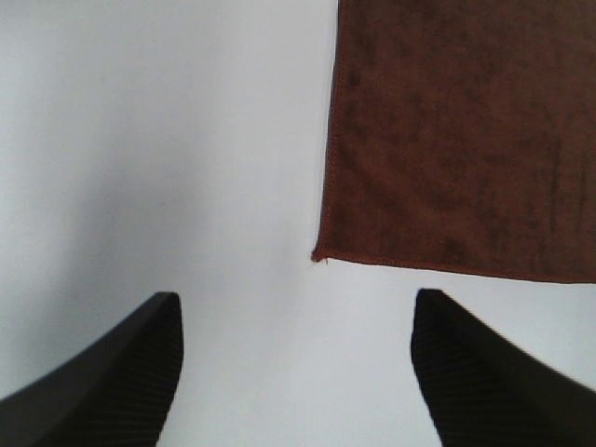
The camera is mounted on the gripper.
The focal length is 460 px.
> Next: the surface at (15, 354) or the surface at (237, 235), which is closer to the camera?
The surface at (15, 354)
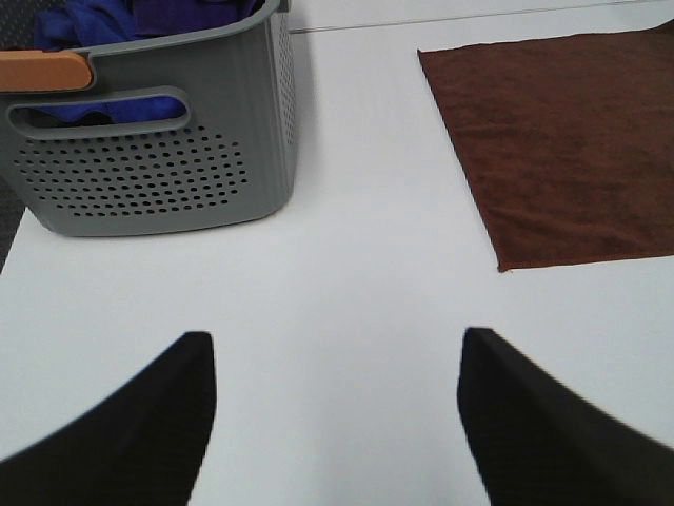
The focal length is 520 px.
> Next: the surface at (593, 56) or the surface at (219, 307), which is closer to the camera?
The surface at (219, 307)
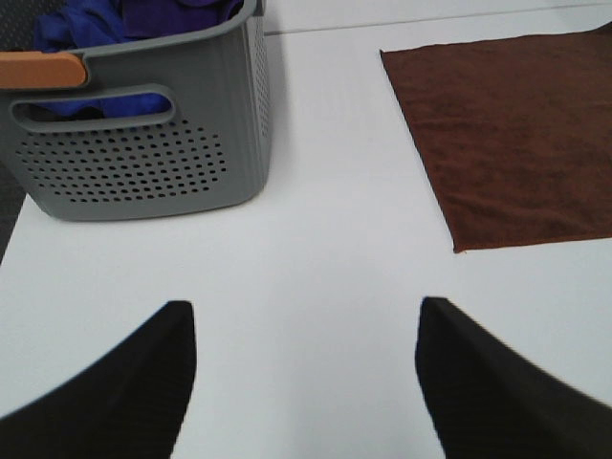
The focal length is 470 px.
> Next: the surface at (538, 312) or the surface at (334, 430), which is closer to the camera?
The surface at (334, 430)
